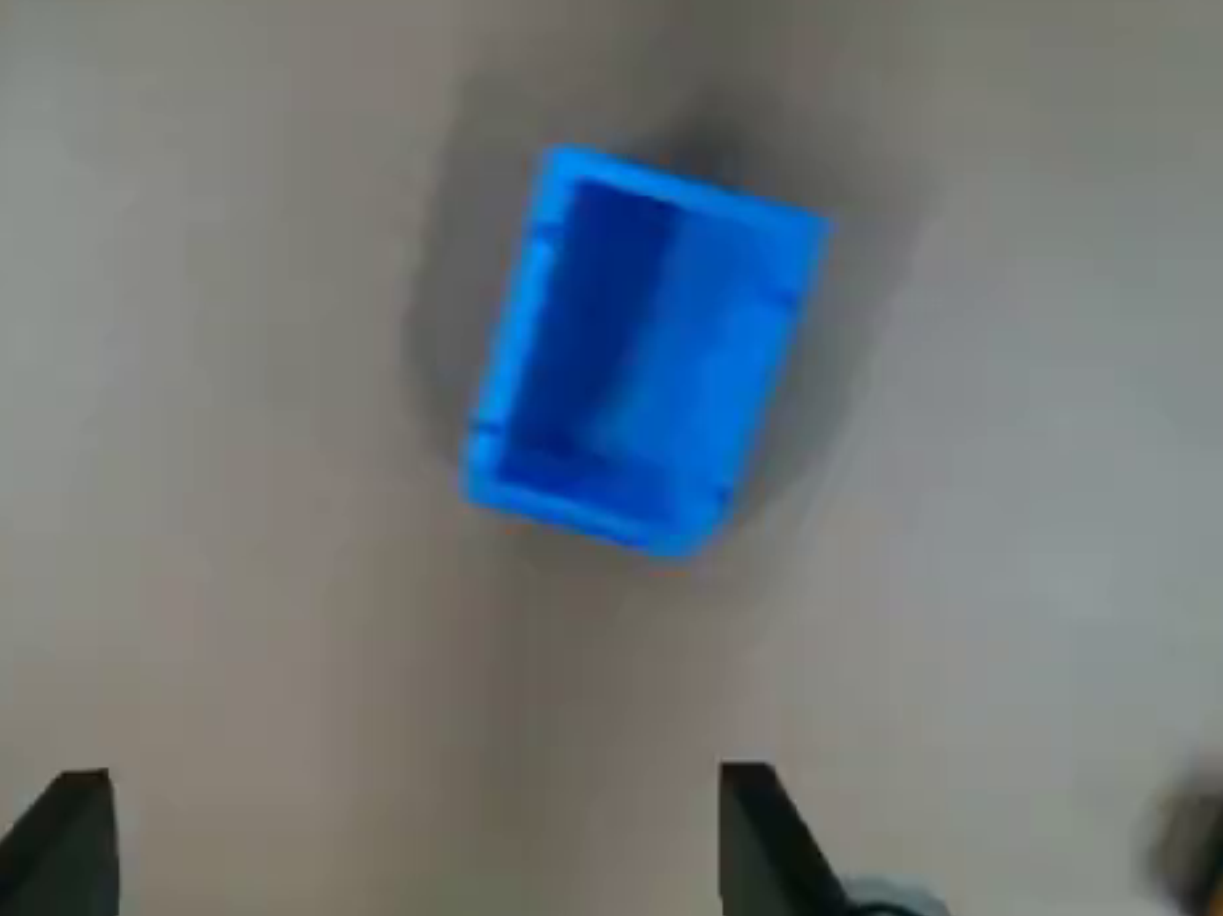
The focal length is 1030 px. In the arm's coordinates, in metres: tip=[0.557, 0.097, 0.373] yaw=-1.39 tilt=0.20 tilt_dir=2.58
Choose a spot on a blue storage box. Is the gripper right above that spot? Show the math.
Blue storage box: pixel (639, 350)
Going straight down, the gripper lands at: (570, 329)
Offset right in the picture ≈ 0.034 m
Offset up in the picture ≈ -0.010 m
Picture right, in the arm's axes = (cos(yaw), sin(yaw)) = (cos(-1.39), sin(-1.39)) = (0.180, -0.984)
Picture up, in the arm's axes = (-sin(yaw), cos(yaw)) = (0.984, 0.180)
Move = offset right * picture right + offset up * picture up = 0.034 * (0.180, -0.984) + (-0.010) * (0.984, 0.180) = (-0.004, -0.035) m
Target = tip + move = (0.557, 0.097) + (-0.004, -0.035) = (0.553, 0.062) m
Length of the move = sqrt((-0.004)^2 + (-0.035)^2) = 0.035 m
Lined up (within 0.02 m)? 0.035 >= 0.02, so no
